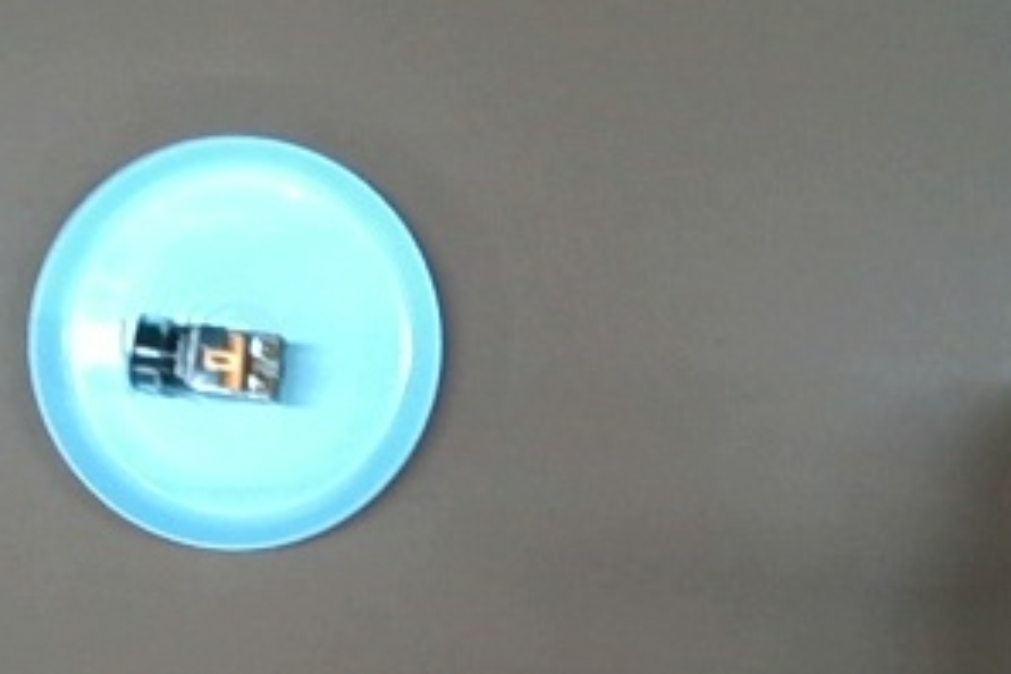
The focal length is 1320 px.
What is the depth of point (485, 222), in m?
0.612
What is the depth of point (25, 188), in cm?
61.2
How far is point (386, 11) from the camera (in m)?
0.609
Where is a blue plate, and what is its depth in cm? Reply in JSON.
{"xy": [226, 229], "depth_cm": 60.7}
